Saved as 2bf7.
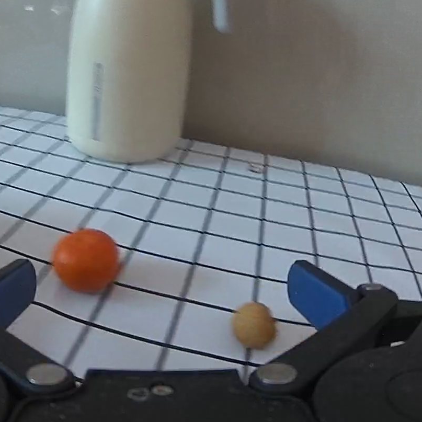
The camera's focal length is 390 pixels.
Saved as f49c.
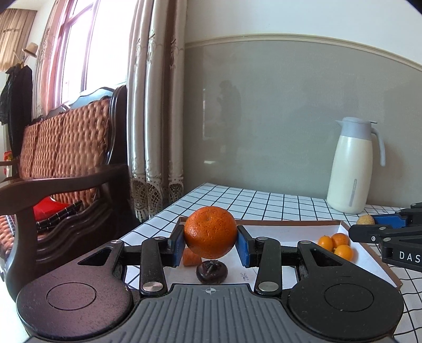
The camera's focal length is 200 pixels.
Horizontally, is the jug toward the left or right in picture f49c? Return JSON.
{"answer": "right"}
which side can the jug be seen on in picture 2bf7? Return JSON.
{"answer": "left"}
